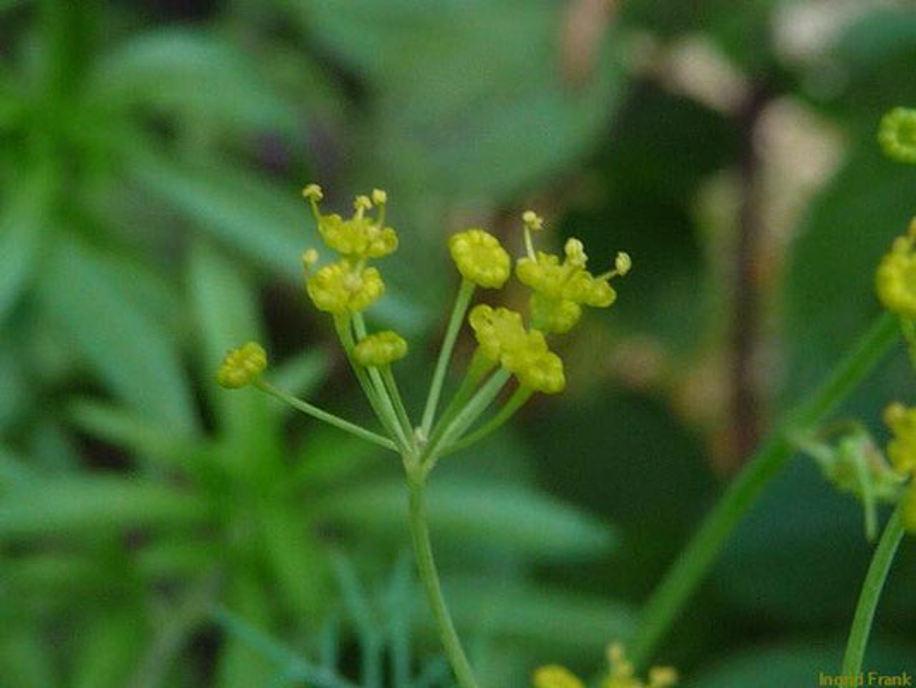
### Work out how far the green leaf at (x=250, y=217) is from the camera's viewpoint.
It's 13.6 cm away.

